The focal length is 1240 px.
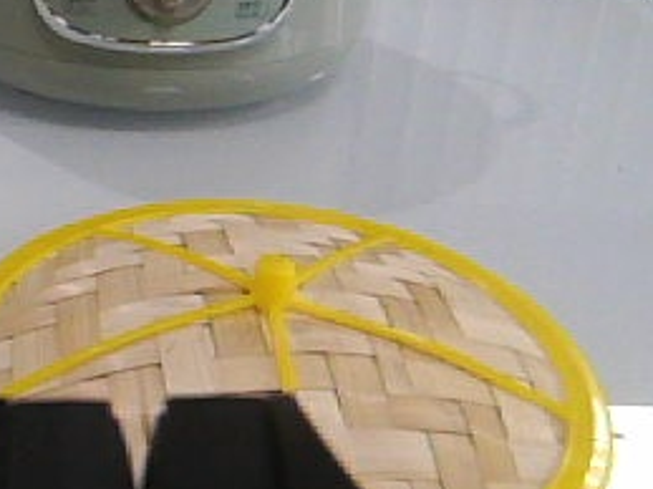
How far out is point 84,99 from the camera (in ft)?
1.944

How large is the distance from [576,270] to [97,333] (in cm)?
23.0

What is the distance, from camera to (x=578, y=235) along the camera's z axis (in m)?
0.576

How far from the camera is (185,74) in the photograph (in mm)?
587

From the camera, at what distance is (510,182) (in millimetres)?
614

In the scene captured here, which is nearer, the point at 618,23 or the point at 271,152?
the point at 271,152

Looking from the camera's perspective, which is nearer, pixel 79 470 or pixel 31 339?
pixel 79 470

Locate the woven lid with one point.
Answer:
(273,376)

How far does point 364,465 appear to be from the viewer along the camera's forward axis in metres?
0.363

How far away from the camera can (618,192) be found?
61.8 centimetres

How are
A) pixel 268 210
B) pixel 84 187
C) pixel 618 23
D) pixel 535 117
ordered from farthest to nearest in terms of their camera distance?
1. pixel 618 23
2. pixel 535 117
3. pixel 84 187
4. pixel 268 210

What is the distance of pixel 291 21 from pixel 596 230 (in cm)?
16.9

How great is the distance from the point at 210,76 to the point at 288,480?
50.3 cm

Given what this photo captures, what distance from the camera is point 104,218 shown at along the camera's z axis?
1.593ft

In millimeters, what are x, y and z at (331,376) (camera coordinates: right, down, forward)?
(1, 40, 387)

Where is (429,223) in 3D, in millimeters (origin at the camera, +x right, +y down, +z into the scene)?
(45, -10, 567)

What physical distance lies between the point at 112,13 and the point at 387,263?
0.616ft

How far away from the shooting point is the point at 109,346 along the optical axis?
0.391 m
